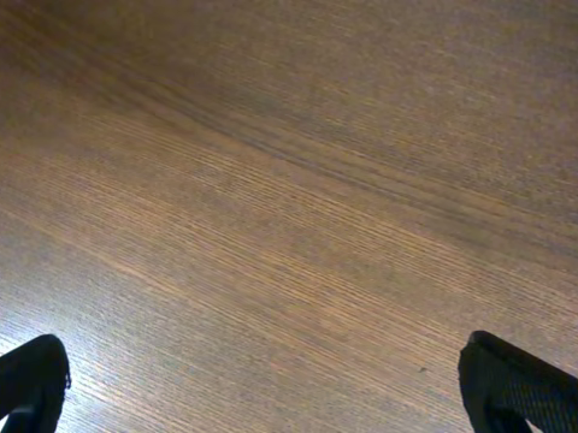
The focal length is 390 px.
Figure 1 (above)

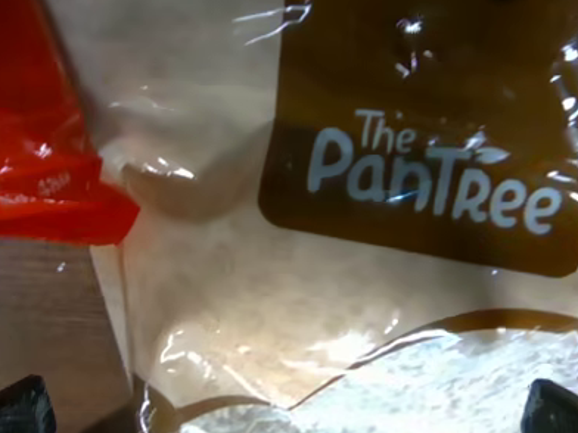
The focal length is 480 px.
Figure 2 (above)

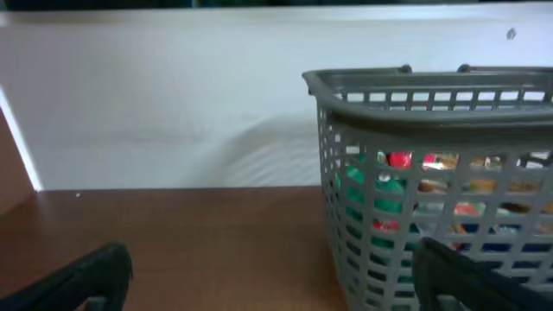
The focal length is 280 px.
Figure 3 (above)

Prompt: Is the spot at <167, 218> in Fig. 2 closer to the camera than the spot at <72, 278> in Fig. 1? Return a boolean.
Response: true

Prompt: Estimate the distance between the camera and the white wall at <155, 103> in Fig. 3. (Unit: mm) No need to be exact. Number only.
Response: 596

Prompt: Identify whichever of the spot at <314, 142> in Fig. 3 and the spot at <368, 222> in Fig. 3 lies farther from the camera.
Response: spot at <314, 142> in Fig. 3

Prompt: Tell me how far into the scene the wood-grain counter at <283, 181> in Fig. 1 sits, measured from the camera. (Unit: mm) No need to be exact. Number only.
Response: 255

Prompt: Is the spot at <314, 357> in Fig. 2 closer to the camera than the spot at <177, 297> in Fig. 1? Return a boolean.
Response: true

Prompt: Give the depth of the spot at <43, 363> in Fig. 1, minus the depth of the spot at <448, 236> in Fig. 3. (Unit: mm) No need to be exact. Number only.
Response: -177

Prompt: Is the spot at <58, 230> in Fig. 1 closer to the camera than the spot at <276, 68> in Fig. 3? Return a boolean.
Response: true

